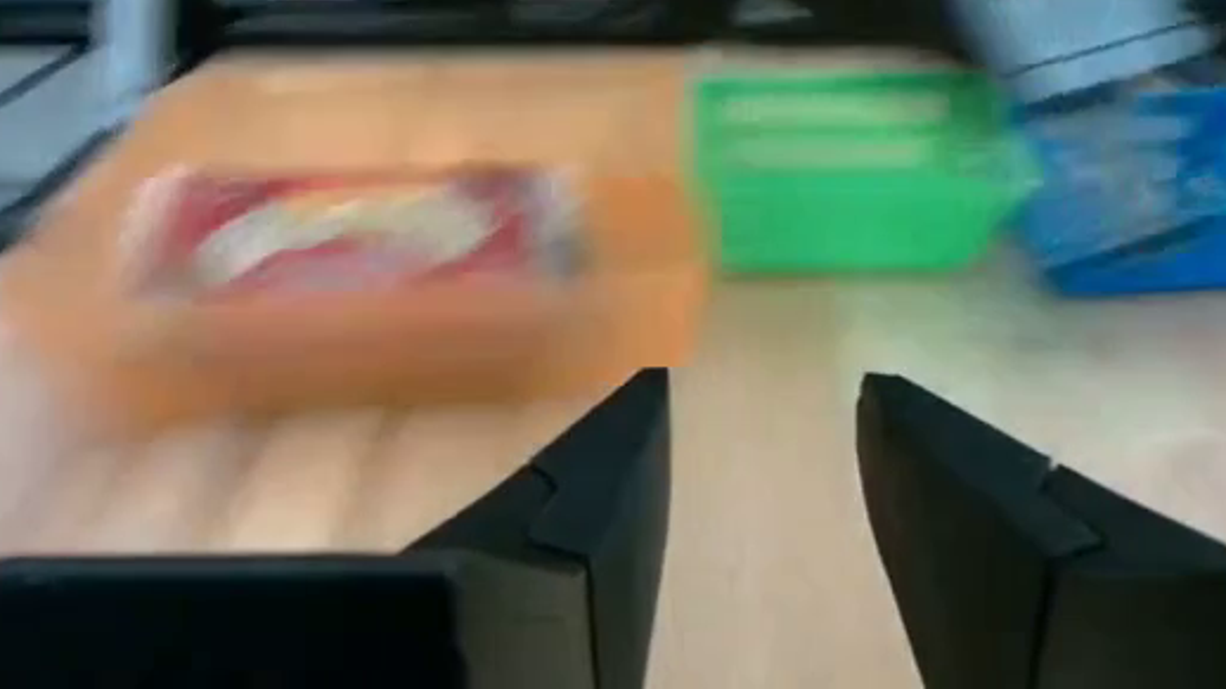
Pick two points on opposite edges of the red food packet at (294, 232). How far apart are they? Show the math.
Real size ≈ 18.6 cm
Endpoints: (128, 235), (573, 228)
Size in pixels = √((573 - 128)² + (235 - 228)²) = 445 px
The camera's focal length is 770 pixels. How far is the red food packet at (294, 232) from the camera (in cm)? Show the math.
Depth = focal length · real size / size in pixels = 770 · 18.6 / 445 = 32.2 cm
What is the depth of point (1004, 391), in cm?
31.7
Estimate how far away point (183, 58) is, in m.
0.545
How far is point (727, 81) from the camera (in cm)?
41.7
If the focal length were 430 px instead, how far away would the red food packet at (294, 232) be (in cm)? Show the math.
Depth = focal length · real size / size in pixels = 430 · 18.6 / 445 = 18.0 cm
